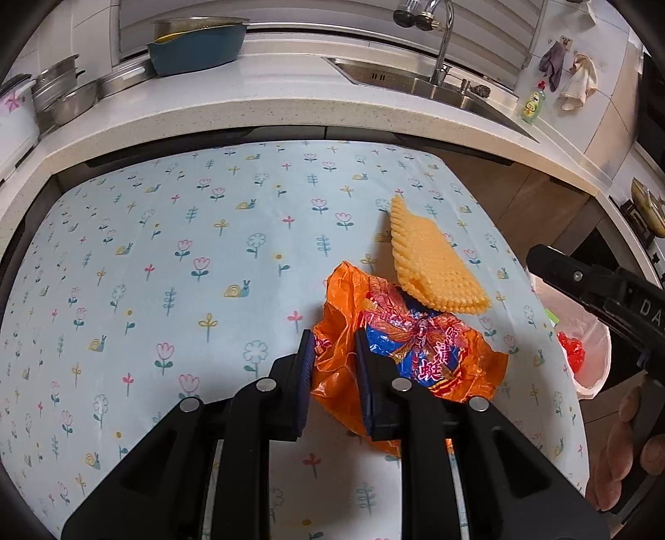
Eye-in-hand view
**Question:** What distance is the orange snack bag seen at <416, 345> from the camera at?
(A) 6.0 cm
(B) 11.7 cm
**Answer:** B

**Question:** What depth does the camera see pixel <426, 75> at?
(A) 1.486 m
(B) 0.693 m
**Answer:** B

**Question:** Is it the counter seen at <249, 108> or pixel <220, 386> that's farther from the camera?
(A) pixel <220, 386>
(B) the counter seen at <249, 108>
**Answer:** B

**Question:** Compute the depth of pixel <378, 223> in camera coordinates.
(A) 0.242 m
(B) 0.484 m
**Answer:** A

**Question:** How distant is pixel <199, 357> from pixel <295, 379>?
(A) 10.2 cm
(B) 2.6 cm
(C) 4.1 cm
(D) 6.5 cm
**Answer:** A

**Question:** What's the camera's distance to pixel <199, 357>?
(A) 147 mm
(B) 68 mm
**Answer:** A

